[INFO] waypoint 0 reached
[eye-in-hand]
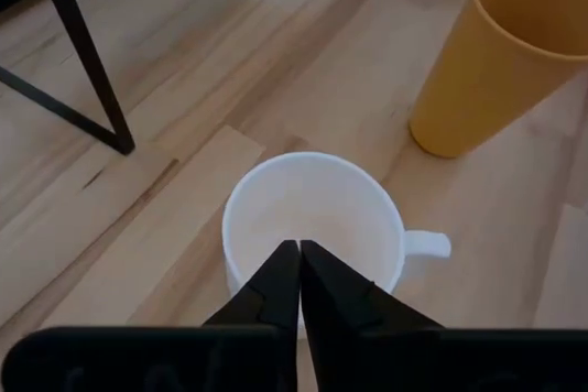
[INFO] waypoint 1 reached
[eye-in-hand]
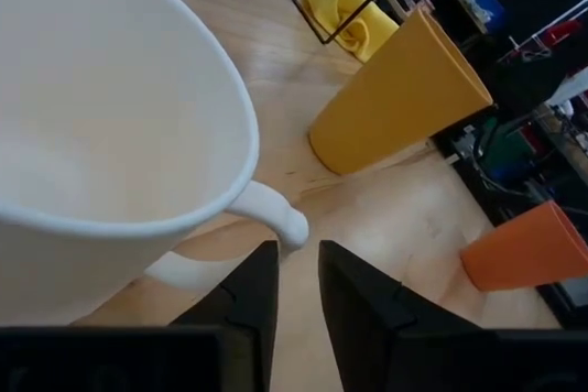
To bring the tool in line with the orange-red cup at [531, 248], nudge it right.
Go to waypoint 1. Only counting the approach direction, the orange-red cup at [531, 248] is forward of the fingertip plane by 222 mm.
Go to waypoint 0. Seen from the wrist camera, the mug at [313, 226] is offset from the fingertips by 17 mm to the right.
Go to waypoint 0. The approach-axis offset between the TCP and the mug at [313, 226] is 103 mm.
